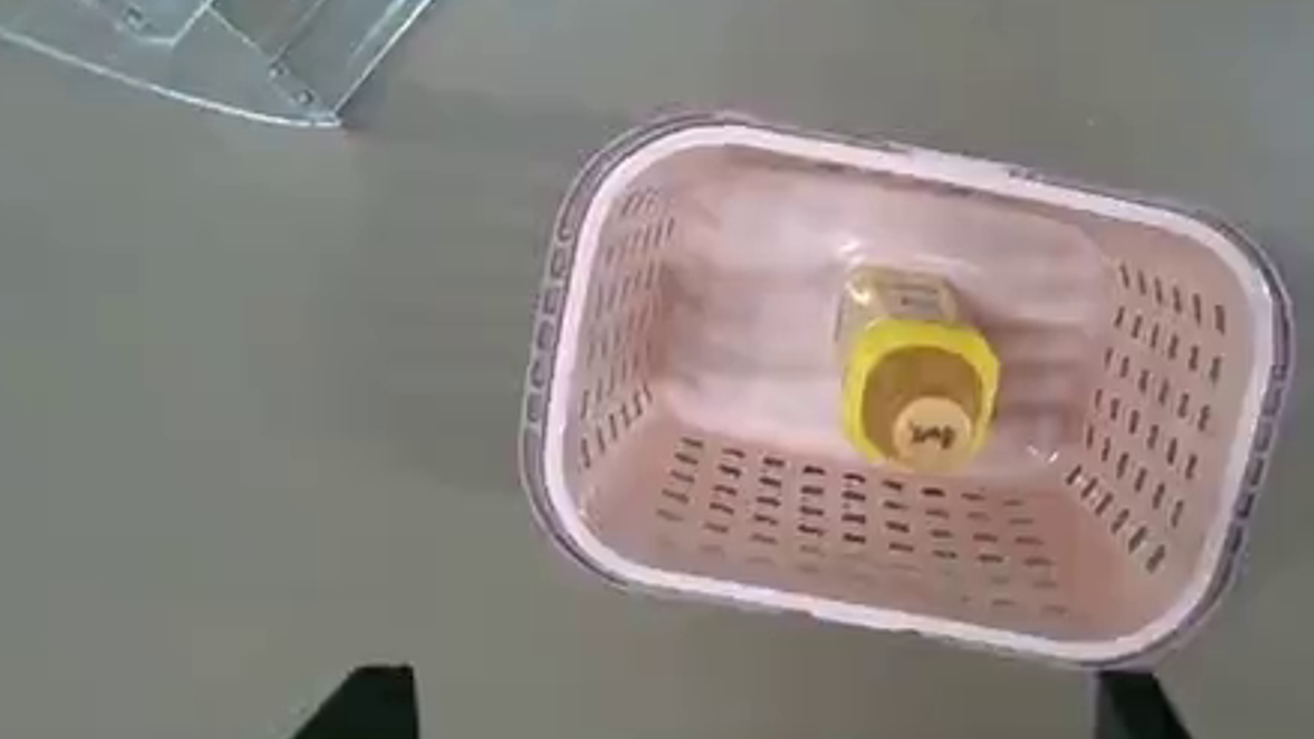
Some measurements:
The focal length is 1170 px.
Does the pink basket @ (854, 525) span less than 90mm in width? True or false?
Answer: False
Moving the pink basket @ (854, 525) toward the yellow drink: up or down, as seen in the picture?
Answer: up
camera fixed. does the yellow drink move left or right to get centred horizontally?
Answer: left
